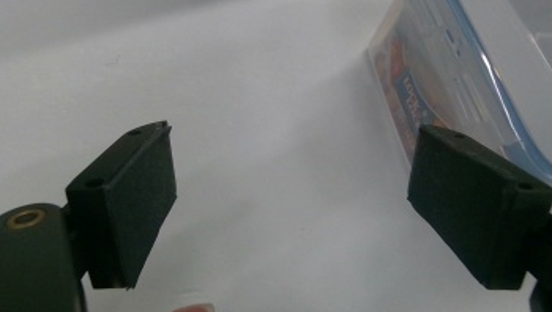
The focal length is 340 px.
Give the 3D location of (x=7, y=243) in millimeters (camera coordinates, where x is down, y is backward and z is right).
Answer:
(16, -61, -49)

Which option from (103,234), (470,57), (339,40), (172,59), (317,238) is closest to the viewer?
(103,234)

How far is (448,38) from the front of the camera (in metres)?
0.13

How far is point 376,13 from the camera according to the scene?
0.22m

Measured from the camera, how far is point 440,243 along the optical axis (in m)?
0.16

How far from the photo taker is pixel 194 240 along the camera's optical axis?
5.54 inches

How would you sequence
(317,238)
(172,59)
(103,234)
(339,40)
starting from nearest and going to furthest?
(103,234)
(317,238)
(172,59)
(339,40)

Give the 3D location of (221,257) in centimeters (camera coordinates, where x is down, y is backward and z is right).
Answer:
(4.2, -14.0, -2.2)

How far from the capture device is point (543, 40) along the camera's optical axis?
0.13 meters

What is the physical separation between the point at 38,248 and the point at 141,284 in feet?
0.26

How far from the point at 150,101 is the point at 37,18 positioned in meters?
0.07

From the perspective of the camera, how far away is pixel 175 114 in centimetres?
16.2

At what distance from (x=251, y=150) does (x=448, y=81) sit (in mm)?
87

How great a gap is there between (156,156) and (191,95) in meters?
0.08

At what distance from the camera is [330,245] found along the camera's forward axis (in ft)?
0.50

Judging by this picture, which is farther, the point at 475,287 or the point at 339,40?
the point at 339,40

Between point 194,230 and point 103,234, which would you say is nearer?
point 103,234

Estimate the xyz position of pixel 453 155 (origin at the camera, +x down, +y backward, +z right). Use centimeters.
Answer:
(0.0, -9.0, 4.6)

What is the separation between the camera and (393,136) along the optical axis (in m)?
0.18

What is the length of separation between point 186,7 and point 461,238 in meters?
0.18

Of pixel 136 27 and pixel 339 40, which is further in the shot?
pixel 339 40

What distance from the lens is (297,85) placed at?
18.3 centimetres
